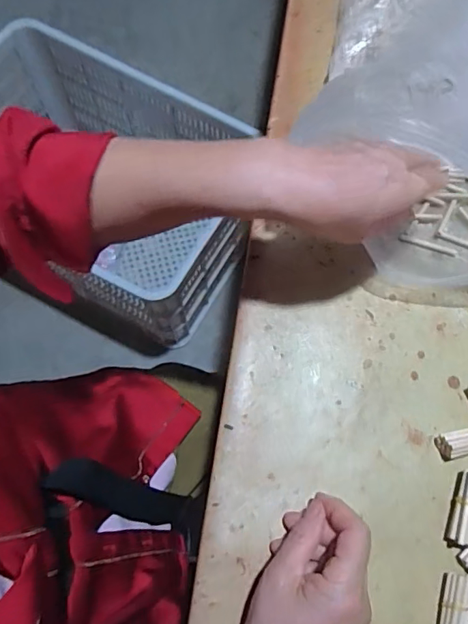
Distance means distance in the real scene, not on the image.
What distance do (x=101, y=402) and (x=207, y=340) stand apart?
2.238 feet

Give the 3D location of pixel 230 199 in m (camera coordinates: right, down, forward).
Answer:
(0.000, -0.072, 0.330)

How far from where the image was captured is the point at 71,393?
583 millimetres

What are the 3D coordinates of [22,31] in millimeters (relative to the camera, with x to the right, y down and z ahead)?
(-449, -606, 1164)

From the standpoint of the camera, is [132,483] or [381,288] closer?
[381,288]

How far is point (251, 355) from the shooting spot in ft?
1.374

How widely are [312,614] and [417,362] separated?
0.729 ft

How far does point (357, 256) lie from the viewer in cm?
45.2

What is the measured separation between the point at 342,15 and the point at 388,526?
0.515 m

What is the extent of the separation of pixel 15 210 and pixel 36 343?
2.972 ft

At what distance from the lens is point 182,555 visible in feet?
1.959

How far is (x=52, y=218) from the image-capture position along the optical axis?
0.355 meters

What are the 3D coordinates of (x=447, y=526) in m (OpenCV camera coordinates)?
(0.169, 0.169, 0.370)

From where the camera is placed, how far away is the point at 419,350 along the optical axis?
428mm

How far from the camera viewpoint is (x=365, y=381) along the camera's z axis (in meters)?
0.417

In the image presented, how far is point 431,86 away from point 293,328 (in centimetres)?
21.5

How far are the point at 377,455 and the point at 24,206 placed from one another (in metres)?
0.319

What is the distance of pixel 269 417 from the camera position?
1.315 feet

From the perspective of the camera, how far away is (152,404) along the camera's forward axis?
59.4 centimetres
